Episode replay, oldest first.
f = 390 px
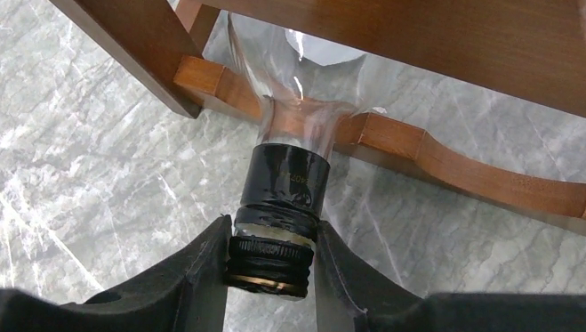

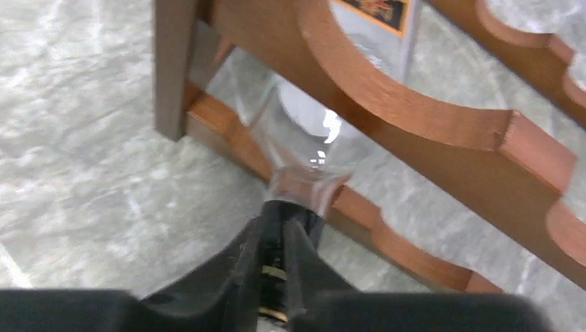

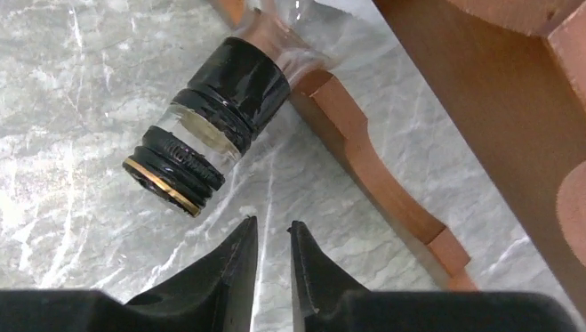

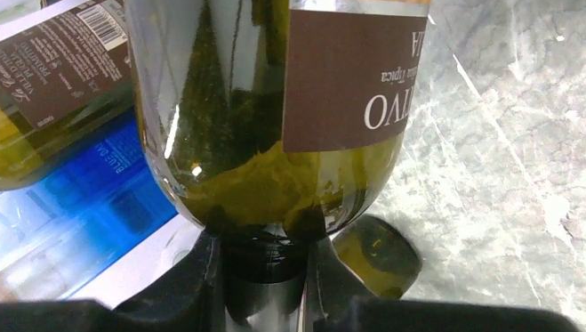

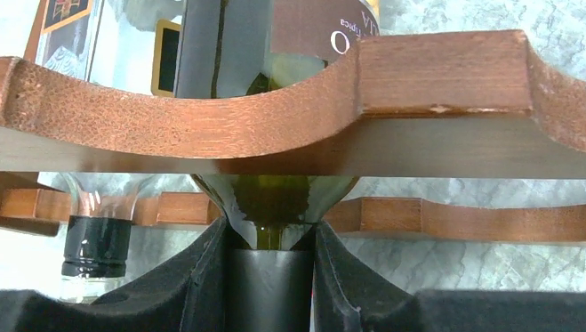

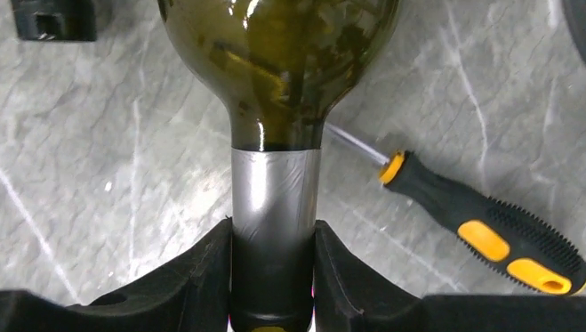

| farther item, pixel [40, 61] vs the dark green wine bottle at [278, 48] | pixel [40, 61] |
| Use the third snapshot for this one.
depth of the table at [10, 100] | 0.17 metres |
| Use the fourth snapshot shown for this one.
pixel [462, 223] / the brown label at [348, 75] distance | 0.20 metres |
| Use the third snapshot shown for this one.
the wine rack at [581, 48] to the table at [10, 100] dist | 0.20 metres |
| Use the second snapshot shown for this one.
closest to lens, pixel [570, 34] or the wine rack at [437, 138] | the wine rack at [437, 138] |
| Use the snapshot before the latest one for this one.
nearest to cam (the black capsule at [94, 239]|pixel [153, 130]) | pixel [153, 130] |
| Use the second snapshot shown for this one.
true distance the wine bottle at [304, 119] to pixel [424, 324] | 0.14 metres |
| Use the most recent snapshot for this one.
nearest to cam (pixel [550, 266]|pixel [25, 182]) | pixel [550, 266] |
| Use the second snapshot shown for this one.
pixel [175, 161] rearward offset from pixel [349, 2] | 0.03 metres |
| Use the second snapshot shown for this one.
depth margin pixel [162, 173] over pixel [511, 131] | 0.11 metres |
